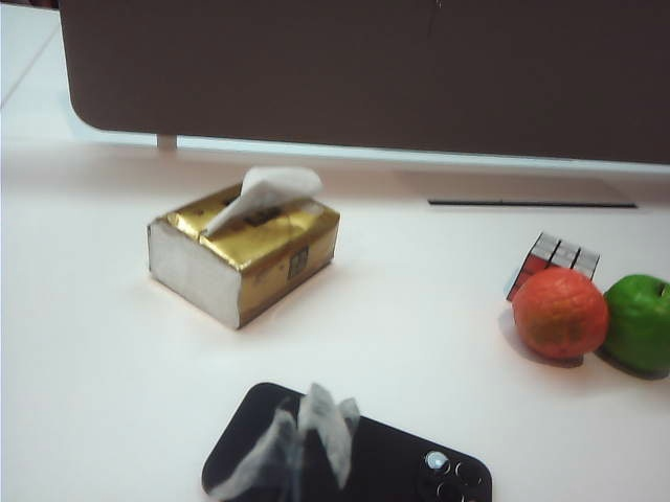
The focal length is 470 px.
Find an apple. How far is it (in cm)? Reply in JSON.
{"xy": [639, 323], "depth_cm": 38.5}
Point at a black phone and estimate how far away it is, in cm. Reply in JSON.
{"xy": [387, 464], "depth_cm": 28.4}
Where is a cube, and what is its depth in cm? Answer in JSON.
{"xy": [554, 261], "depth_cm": 43.2}
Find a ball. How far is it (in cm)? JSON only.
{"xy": [561, 313], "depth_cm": 37.1}
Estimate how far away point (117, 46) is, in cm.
51.2
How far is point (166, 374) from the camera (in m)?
0.321
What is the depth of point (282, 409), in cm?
30.4
